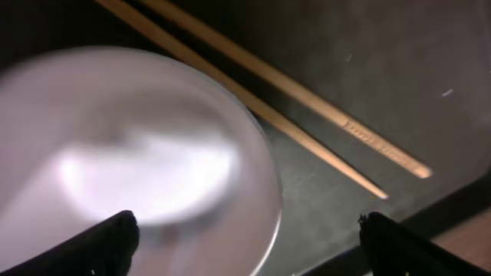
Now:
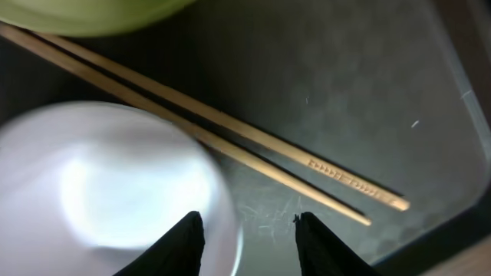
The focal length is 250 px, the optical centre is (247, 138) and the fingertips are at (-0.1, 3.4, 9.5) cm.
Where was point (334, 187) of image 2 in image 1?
[358, 152]
